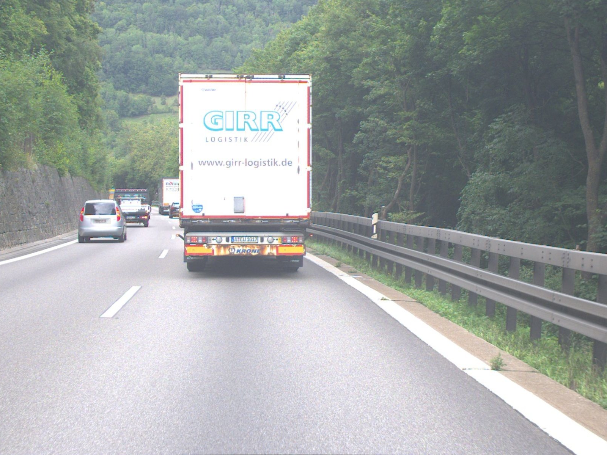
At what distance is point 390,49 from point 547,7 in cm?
1985

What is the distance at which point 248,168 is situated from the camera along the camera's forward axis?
79.5 ft

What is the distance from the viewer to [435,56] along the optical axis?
4594cm

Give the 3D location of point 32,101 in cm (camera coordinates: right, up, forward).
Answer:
(-923, 429, 4418)

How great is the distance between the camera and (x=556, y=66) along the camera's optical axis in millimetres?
38613

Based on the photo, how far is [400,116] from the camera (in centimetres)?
5598

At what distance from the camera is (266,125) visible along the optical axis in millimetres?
24235

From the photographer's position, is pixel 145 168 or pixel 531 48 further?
pixel 531 48

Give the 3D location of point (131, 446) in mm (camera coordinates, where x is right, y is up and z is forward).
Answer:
(-1077, -1367, 8151)

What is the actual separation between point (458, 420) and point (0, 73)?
32354 millimetres

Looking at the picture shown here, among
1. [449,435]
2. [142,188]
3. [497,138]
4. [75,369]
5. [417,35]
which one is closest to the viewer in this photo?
[449,435]

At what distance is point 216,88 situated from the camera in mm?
24173

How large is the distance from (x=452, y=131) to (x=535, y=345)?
3255cm

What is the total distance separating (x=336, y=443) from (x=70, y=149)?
56.7 metres

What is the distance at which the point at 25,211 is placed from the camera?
43190 mm

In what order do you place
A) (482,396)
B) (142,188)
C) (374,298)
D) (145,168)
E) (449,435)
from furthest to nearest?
(142,188), (145,168), (374,298), (482,396), (449,435)

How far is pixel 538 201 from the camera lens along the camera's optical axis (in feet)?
125

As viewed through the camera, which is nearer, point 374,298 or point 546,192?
point 374,298

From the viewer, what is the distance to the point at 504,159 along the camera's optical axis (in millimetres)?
40145

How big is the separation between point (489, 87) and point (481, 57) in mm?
2918

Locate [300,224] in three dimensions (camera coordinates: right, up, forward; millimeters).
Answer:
(-56, 64, 24372)

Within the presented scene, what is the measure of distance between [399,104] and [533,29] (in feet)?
68.6

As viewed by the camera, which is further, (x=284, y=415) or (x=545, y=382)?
(x=545, y=382)
